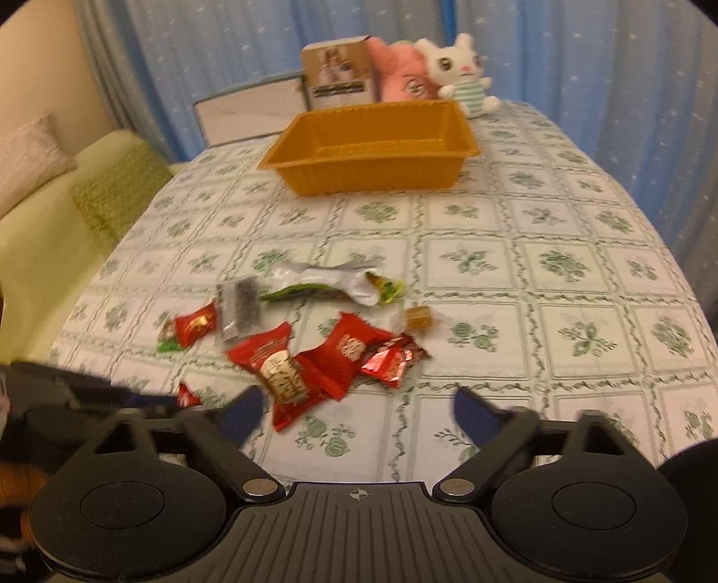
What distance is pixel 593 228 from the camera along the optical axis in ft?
1.03

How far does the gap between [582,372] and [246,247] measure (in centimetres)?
37.2

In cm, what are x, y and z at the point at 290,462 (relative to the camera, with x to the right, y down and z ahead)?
(-4.6, 10.4, 21.0)

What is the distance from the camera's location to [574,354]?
22.4 centimetres

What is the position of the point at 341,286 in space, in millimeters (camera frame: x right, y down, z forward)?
(-14, -20, 283)

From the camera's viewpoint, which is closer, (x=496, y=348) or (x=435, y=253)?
(x=496, y=348)

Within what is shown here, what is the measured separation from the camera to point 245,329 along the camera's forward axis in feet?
0.90

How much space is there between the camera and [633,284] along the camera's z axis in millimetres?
253

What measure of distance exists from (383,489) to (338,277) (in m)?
0.24

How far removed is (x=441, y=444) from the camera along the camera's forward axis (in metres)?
0.20

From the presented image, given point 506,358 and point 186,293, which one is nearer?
point 506,358

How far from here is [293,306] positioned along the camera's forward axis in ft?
1.00

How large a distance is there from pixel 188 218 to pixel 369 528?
531 millimetres

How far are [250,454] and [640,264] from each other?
0.41 meters

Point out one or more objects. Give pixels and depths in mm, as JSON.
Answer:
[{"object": "photo box", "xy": [337, 78], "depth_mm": 566}, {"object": "red wrappers", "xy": [313, 363], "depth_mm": 244}, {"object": "tray", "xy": [372, 172], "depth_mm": 386}]

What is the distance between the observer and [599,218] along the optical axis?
0.33 m

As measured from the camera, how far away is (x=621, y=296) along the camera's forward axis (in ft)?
0.81

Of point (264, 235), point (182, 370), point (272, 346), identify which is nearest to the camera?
point (272, 346)
